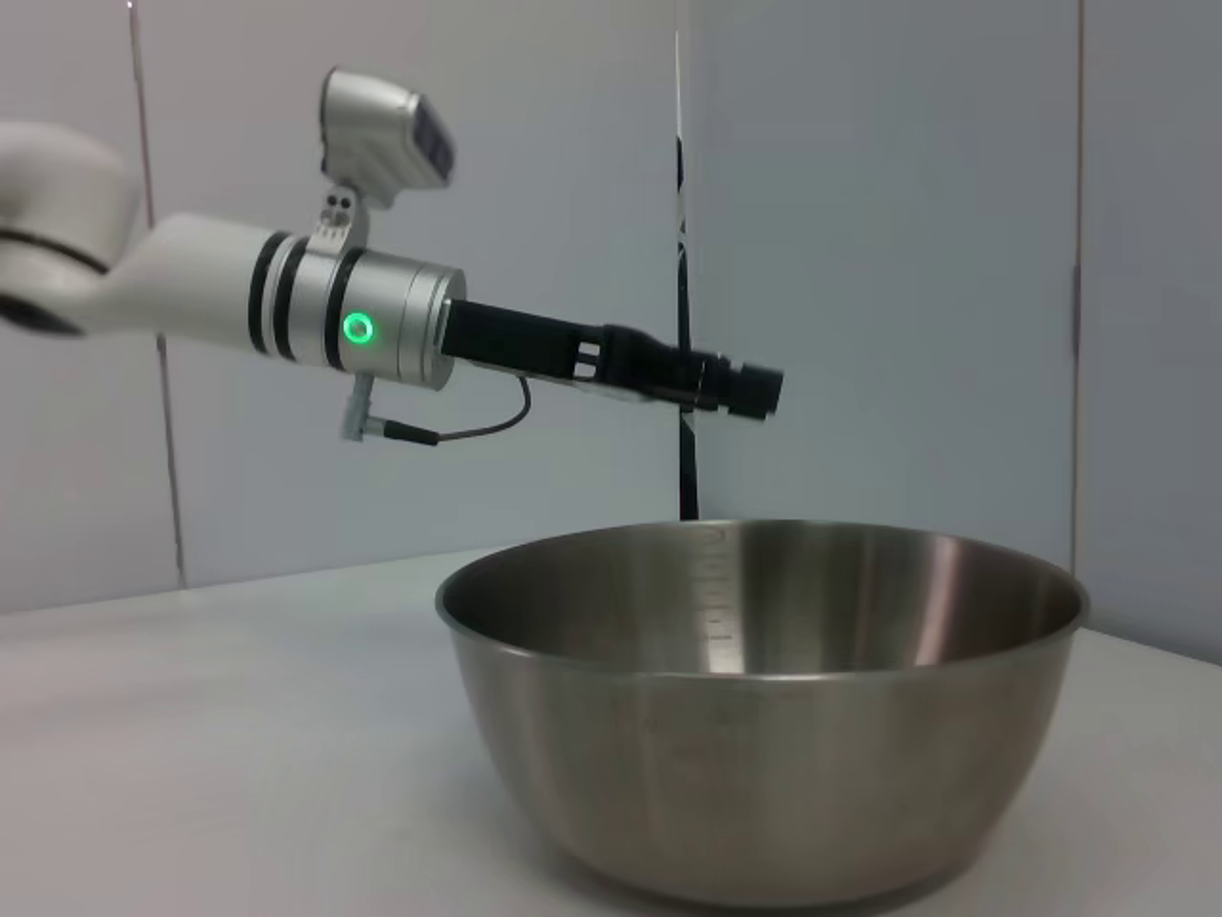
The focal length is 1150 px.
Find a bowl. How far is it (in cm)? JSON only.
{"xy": [745, 715], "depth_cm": 31.0}
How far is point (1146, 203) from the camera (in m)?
0.595
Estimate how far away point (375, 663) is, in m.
0.643
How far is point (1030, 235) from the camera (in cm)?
66.7
